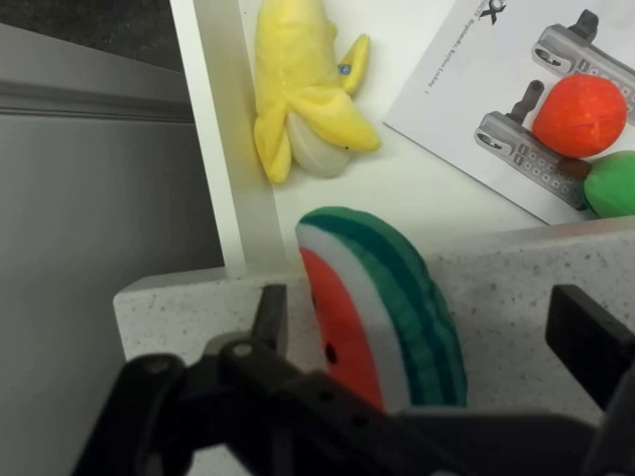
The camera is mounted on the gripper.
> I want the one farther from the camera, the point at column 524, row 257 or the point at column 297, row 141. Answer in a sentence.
In terms of distance to the camera, between the point at column 524, row 257 and the point at column 297, row 141 the larger belongs to the point at column 297, row 141.
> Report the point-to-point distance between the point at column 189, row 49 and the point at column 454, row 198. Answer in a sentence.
Taking depth into account, the point at column 189, row 49 and the point at column 454, row 198 are 0.198 m apart.
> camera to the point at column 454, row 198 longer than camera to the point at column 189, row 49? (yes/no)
Yes
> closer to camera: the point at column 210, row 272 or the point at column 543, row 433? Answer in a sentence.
When the point at column 210, row 272 and the point at column 543, row 433 are compared by distance to the camera, the closer is the point at column 543, row 433.
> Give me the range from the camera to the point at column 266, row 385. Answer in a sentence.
The depth at the point at column 266, row 385 is 0.099 m.
